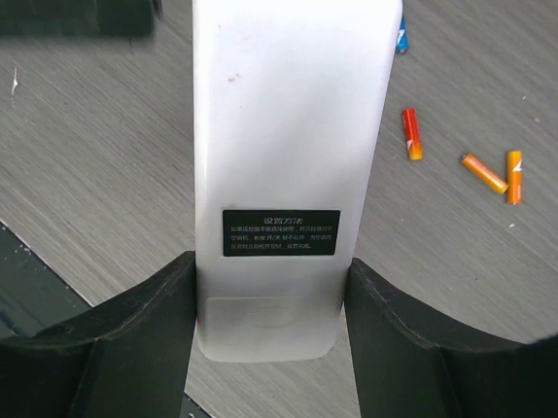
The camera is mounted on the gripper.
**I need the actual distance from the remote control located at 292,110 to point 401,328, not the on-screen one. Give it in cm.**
6.0 cm.

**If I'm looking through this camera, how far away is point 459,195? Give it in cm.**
31.6 cm.

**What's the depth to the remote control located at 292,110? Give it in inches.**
4.0 in.

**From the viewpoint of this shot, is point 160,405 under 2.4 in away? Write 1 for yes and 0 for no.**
0

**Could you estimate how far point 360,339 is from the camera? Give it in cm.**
11.4 cm.

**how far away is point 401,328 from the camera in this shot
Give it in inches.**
3.1 in.

